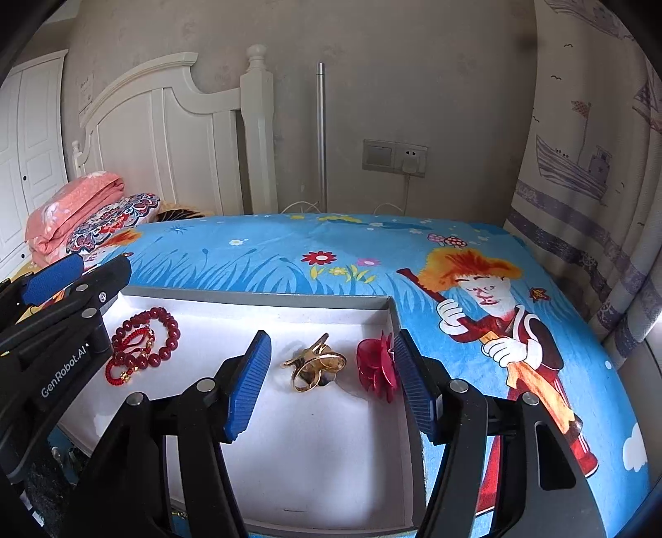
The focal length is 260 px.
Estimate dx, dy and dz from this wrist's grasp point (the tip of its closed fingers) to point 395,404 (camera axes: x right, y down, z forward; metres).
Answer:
(0.041, 0.050, 0.021)

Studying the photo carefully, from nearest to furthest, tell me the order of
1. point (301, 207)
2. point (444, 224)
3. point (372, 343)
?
point (372, 343) < point (444, 224) < point (301, 207)

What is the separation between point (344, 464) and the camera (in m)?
0.12

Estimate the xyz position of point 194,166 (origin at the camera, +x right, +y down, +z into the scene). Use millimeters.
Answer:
(-482, -374, 742)

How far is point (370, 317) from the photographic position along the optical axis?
0.694ft

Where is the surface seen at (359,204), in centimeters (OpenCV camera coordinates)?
(7.9, -20.6, 73.7)

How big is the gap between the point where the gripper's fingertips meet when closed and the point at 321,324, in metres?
0.09

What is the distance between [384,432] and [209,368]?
0.14m

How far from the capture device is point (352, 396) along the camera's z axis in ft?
0.53

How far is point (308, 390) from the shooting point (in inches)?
6.48

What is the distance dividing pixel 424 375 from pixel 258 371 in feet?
0.22

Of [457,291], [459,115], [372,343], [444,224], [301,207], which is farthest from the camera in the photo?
[301,207]

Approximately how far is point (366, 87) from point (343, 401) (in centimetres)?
70.5

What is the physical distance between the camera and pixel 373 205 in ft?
2.39

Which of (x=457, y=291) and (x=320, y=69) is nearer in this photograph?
(x=457, y=291)

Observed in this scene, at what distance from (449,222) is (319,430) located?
1.325 ft

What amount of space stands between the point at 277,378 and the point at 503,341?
20.3 cm

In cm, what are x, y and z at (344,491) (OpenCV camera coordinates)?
(0.6, 12.6, 10.7)

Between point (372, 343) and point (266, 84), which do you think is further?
point (266, 84)

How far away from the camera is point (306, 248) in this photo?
332 mm

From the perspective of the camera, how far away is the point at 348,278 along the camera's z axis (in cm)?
28.1

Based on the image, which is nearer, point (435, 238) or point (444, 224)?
point (435, 238)

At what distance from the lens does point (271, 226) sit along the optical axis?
1.263ft

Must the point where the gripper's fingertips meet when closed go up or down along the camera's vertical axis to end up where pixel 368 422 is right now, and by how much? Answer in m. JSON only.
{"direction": "down", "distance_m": 0.060}

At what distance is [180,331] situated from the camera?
19.8cm

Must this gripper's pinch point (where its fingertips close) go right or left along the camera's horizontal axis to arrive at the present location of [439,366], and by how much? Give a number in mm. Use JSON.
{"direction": "right", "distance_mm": 38}

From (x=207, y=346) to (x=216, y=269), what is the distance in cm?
13.1
